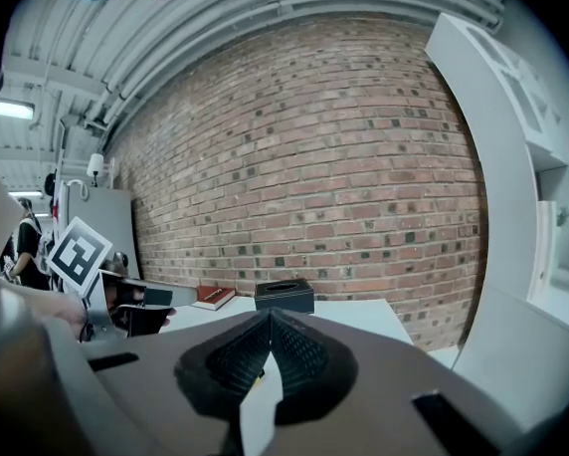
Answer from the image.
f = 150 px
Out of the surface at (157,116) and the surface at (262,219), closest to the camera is the surface at (262,219).
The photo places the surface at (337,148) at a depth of 0.543 m.
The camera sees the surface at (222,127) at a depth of 0.661 m.
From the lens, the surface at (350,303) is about 0.516 m away.
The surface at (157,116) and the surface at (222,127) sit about 0.792 m from each other.
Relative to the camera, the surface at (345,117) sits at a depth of 0.525 m.
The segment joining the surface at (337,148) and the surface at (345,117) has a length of 0.149 m.
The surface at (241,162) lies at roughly 0.644 m from the camera.
